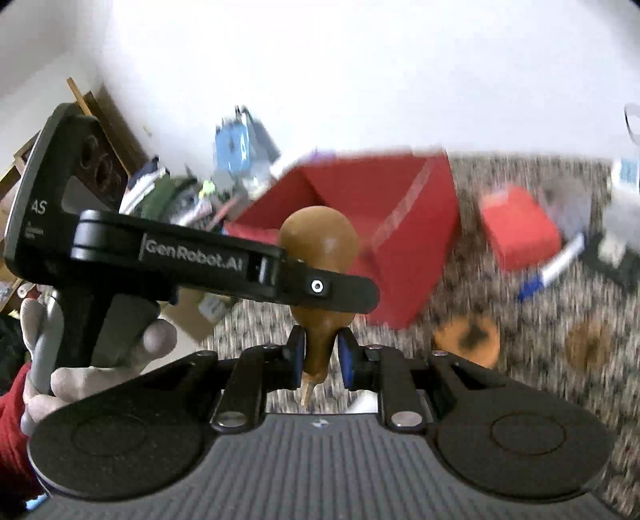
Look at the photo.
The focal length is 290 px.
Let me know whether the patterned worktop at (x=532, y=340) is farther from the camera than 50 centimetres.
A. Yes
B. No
B.
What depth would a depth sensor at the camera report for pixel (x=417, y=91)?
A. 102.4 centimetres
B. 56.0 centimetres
B.
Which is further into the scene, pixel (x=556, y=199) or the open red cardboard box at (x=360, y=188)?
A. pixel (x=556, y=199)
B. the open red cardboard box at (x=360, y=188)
B.
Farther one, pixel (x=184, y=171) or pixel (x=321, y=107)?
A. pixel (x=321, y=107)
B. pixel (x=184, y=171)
B.
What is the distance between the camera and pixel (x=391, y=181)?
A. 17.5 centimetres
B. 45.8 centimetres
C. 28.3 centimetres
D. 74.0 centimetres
B.
